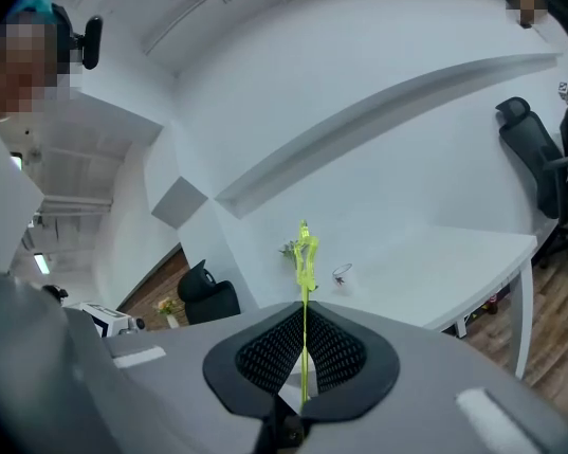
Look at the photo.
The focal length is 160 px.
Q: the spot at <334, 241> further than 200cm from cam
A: no
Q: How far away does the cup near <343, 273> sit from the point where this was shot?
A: approx. 50.8cm
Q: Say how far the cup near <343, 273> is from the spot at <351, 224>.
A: approx. 36.9cm
